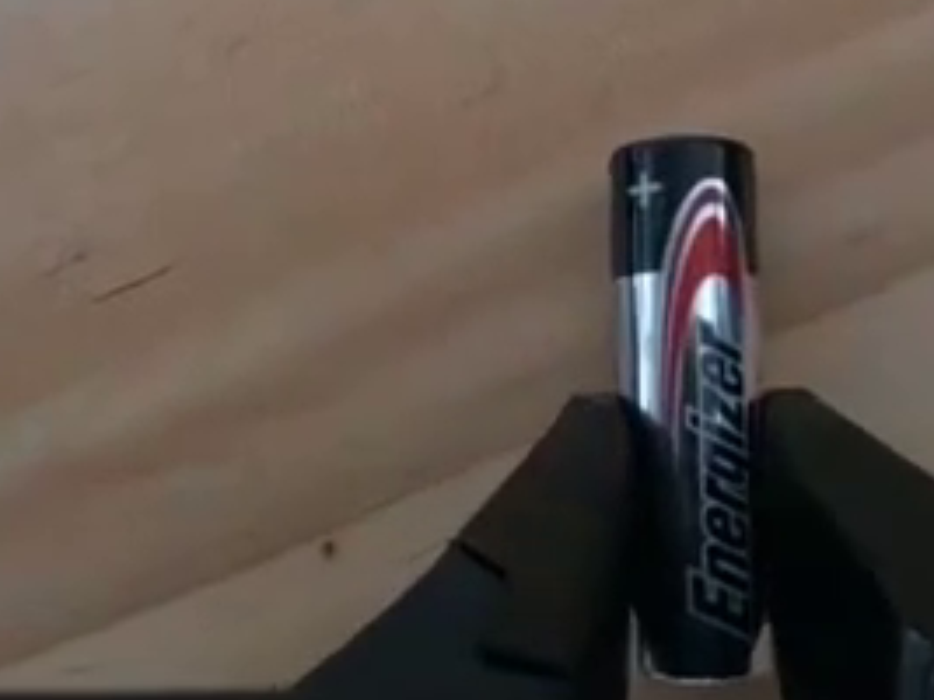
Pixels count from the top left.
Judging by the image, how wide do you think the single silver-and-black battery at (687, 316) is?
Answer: 1.1 centimeters
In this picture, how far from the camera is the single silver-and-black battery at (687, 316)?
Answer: 10.2 centimeters
